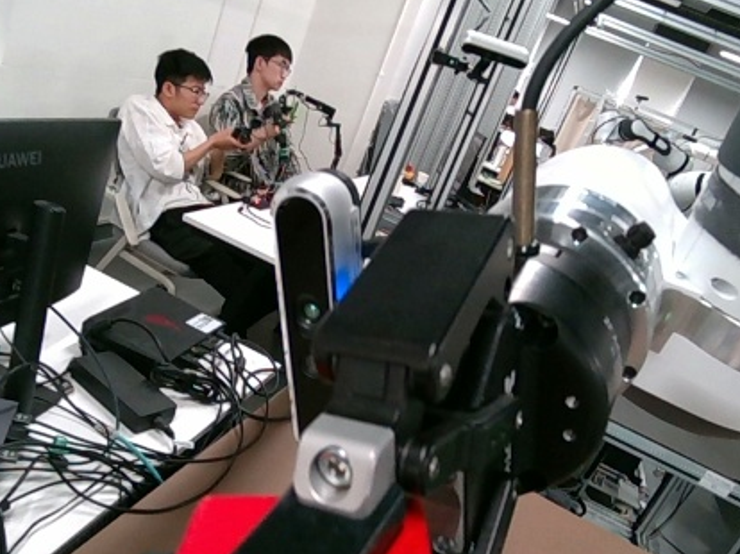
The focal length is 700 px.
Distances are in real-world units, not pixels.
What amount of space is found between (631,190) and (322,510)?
22.3cm

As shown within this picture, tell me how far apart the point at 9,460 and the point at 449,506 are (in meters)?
0.894

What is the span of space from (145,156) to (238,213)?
2.037 feet

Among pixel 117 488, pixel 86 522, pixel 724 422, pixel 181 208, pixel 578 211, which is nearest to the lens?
pixel 578 211

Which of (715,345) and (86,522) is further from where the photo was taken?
(86,522)

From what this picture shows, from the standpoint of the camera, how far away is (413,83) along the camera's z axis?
4.111 feet

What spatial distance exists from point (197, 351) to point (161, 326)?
0.088m

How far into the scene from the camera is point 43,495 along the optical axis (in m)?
0.885

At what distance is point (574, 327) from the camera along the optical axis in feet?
0.756

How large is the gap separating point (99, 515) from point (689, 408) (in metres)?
0.818

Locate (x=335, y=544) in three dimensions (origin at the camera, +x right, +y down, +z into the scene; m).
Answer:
(-0.006, 0.049, 0.124)

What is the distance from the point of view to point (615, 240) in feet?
0.871

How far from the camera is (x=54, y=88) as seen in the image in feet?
9.676

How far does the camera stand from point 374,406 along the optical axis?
142 millimetres

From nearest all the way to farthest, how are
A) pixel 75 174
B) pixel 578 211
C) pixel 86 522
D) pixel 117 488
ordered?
pixel 578 211 < pixel 86 522 < pixel 117 488 < pixel 75 174

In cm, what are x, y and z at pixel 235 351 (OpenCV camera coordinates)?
(-27.3, 15.1, 139.0)

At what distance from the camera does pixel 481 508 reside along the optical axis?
0.645 ft

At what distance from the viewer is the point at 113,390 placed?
1.119 m

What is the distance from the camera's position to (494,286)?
0.568ft

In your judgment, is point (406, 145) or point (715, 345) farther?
point (406, 145)

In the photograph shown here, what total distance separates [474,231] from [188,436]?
1.041 m

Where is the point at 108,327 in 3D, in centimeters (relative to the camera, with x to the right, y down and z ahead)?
(-48.0, 9.4, 125.1)

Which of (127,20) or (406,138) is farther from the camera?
(127,20)
